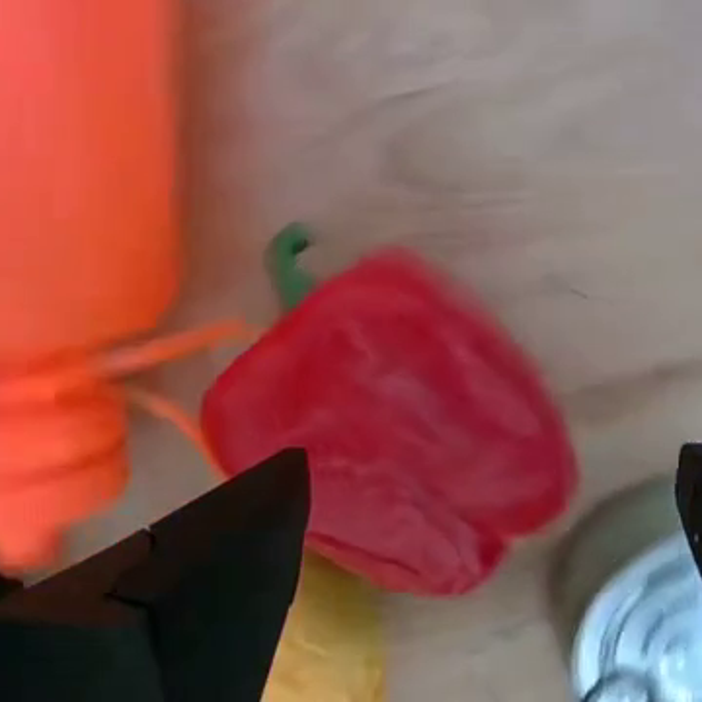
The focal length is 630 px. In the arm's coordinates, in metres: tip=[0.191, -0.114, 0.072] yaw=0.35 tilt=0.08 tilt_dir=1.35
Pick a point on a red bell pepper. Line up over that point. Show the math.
Red bell pepper: pixel (394, 447)
Going straight down, the gripper lands at: (474, 406)
Offset right in the picture ≈ -0.018 m
Offset up in the picture ≈ -0.011 m
Picture right, in the arm's axes = (cos(yaw), sin(yaw)) = (cos(0.35), sin(0.35)) = (0.939, 0.343)
Picture up, in the arm's axes = (-sin(yaw), cos(yaw)) = (-0.343, 0.939)
Move = offset right × picture right + offset up × picture up = -0.018 × (0.939, 0.343) + (-0.011) × (-0.343, 0.939) = (-0.013, -0.017) m
New position = tip + move = (0.191, -0.114) + (-0.013, -0.017) = (0.178, -0.131) m
Length of the move = √((-0.013)² + (-0.017)²) = 0.021 m
Lined up before the move (within 0.02 m)? 0.021 ≥ 0.02, so no
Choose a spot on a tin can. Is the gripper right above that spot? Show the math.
Tin can: pixel (663, 624)
Going straight down, the gripper lands at: (474, 406)
Offset right in the picture ≈ 0.054 m
Offset up in the picture ≈ -0.070 m
Picture right, in the arm's axes = (cos(yaw), sin(yaw)) = (cos(0.35), sin(0.35)) = (0.939, 0.343)
Picture up, in the arm's axes = (-sin(yaw), cos(yaw)) = (-0.343, 0.939)
Move = offset right × picture right + offset up × picture up = 0.054 × (0.939, 0.343) + (-0.070) × (-0.343, 0.939) = (0.075, -0.047) m
New position = tip + move = (0.191, -0.114) + (0.075, -0.047) = (0.266, -0.161) m
Length of the move = √(0.075² + (-0.047)²) = 0.089 m
Lined up (within 0.02 m)? 0.089 ≥ 0.02, so no
